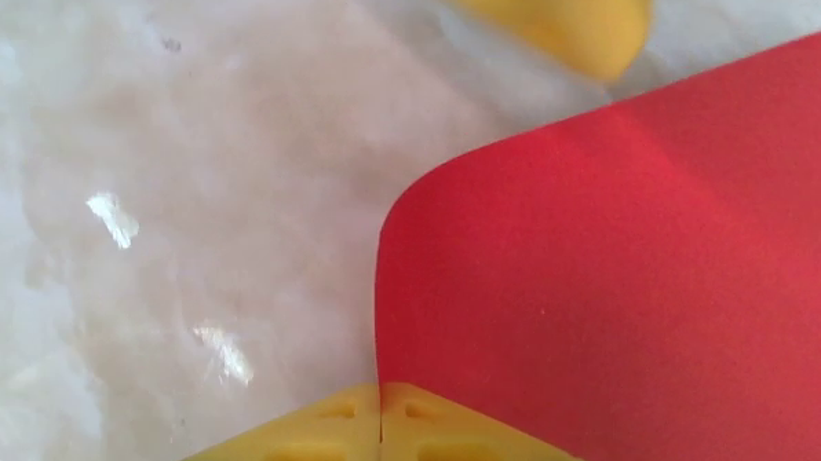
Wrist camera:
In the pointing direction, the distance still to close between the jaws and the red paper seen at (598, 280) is 0.047 metres.
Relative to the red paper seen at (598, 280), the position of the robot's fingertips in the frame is lower.
